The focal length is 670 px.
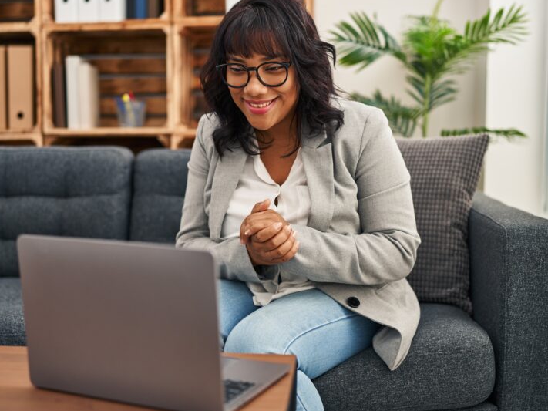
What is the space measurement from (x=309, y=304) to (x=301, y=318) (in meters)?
0.05

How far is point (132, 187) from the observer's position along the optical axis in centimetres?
200

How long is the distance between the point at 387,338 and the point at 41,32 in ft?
6.89

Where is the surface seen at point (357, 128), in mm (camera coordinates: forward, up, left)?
(1356, 156, -169)

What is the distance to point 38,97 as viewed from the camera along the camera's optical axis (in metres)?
2.77

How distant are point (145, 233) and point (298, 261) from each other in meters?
0.83

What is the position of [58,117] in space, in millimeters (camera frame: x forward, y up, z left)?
(2816, 372, 914)

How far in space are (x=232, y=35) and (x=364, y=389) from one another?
28.6 inches

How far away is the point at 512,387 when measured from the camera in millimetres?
1341

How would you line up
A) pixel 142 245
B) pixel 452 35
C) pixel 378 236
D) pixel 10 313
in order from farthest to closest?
pixel 452 35, pixel 10 313, pixel 378 236, pixel 142 245

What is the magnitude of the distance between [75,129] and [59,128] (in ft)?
0.25

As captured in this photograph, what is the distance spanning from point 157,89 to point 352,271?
205 cm

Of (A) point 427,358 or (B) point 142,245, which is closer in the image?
(B) point 142,245

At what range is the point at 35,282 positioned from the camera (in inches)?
29.2

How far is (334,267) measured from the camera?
1233mm

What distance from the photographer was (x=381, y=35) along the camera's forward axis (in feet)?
9.28

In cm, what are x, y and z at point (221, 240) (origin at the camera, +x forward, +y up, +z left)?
(140, -7, 11)

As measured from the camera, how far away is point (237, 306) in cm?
135

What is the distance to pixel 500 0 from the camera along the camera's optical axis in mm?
2536

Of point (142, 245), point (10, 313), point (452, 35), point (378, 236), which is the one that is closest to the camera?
point (142, 245)

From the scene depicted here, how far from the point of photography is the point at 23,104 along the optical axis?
2.78m

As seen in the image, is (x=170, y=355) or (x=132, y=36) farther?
(x=132, y=36)

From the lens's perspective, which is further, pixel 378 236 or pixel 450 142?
pixel 450 142
